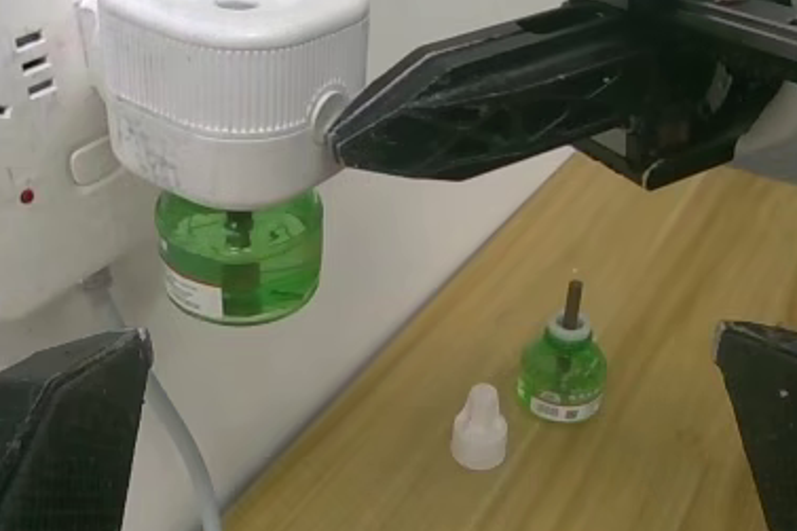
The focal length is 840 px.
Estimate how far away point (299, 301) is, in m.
0.21
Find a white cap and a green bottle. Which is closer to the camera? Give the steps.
White cap: at (480, 426), depth ≈ 37.5 cm
Green bottle: at (239, 267), depth ≈ 19.1 cm
Compare the depths: 19.1 < 37.5
Closer to the camera: green bottle
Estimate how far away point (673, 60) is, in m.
0.18
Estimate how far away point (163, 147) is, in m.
0.17
